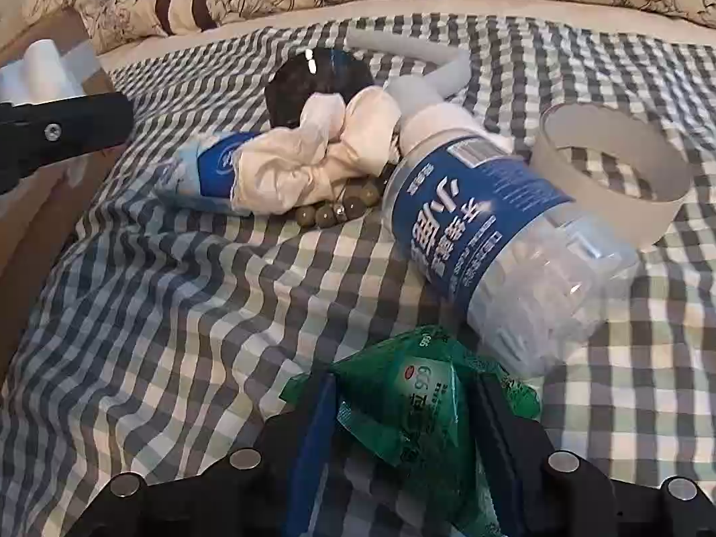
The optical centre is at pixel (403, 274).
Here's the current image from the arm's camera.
Input: With axes x right, y up, z backward, give the vector in centimetres that goes from the camera to the green packet.
Output: [0.0, -3.6, -11.2]
Input: xyz of the plastic bottle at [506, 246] relative to the camera, in centimetres, axes x right, y up, z backward.
Output: [3.1, 0.9, -12.4]
